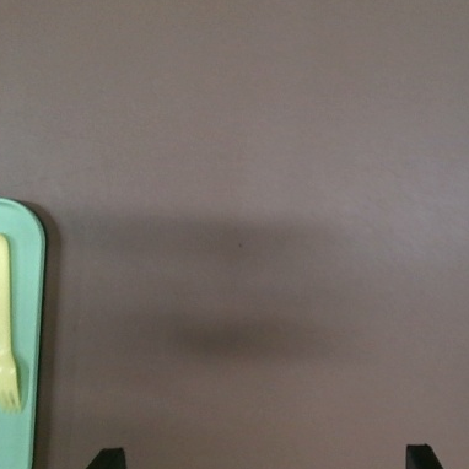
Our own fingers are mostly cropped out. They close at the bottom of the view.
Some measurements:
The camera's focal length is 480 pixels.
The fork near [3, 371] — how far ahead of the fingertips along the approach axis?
0.243 metres.
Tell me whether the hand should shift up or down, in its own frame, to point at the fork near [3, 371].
Down.
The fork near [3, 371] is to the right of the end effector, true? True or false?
False.
